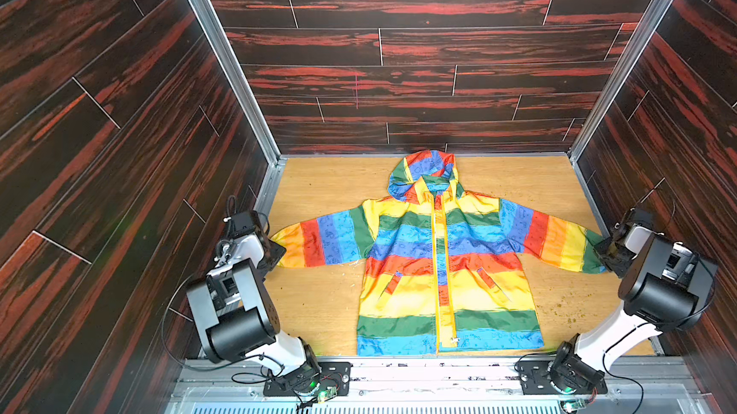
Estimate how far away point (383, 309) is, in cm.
85.2
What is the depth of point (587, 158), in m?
1.18
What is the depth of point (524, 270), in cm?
92.9
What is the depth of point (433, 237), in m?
1.00
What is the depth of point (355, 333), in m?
0.81
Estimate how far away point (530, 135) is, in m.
1.19
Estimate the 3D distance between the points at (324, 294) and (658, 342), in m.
0.92
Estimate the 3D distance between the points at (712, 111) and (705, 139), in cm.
6.2
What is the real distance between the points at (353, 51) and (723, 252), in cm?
101.3
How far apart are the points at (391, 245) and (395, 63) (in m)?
0.55
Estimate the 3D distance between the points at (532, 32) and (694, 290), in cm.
72.4
